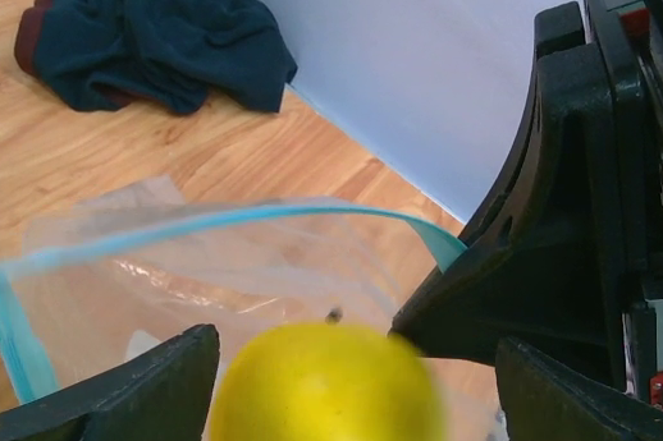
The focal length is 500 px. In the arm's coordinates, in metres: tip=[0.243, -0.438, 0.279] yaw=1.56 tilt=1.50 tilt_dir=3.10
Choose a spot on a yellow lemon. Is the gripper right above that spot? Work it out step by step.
Yellow lemon: at (328, 423)
Where the gripper would land: (337, 363)
Gap right in the picture ≈ -0.002 m
Gap up in the picture ≈ -0.020 m
Picture right, in the arm's axes = (cos(yaw), sin(yaw)) = (cos(1.56), sin(1.56)) = (0.011, 1.000)
Picture up, in the arm's axes = (-sin(yaw), cos(yaw)) = (-1.000, 0.011)
Move = gap right · picture right + gap up · picture up = -0.002 · (0.011, 1.000) + (-0.020) · (-1.000, 0.011) = (0.020, -0.002) m
Target = tip + move = (0.243, -0.438) + (0.020, -0.002) = (0.263, -0.440) m
Distance to move = √(0.020² + (-0.002)²) = 0.02010 m
Lined up (within 0.02 m)? 0.02010 ≥ 0.02, so no
